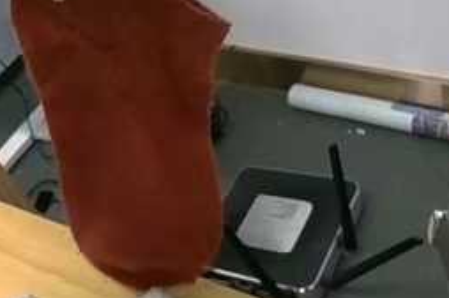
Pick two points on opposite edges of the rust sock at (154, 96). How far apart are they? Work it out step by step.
Actual span ≈ 7.6 cm
Edge pixels: (50, 125), (212, 80)
Span in the image = sqrt((212 - 50)^2 + (125 - 80)^2) = 168 px
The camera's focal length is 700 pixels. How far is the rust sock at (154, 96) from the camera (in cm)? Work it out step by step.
Distance from the camera = focal length * actual span / span in the image = 700 * 7.6 / 168 = 31.7 cm
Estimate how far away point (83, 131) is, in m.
0.320
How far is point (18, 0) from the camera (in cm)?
26.0
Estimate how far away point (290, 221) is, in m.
1.122
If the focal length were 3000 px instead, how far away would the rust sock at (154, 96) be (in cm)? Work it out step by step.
Distance from the camera = focal length * actual span / span in the image = 3000 * 7.6 / 168 = 135.7 cm
